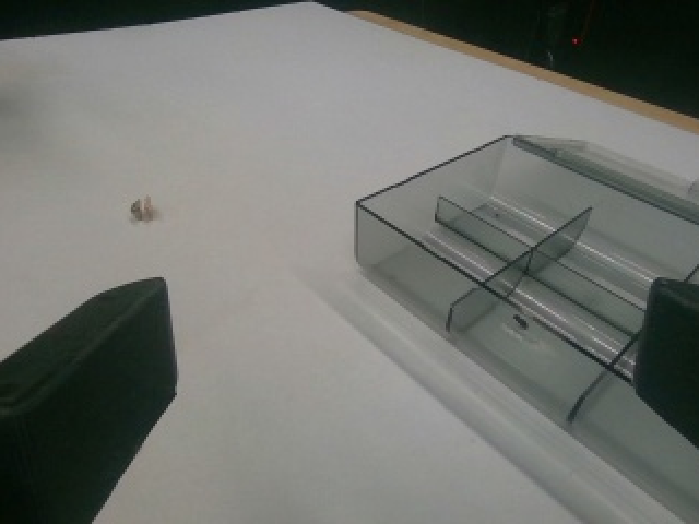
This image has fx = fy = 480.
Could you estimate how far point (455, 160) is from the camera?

about 0.251 m

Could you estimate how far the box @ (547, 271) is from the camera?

about 0.238 m

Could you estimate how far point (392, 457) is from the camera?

about 0.170 m

